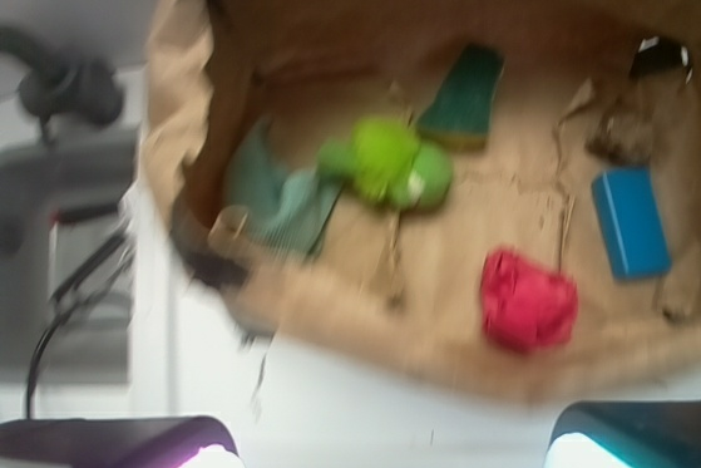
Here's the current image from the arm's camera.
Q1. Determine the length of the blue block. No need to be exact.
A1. About 6 centimeters.

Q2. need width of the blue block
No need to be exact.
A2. About 3 centimeters.

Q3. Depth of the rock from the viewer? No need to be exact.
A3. About 22 centimeters.

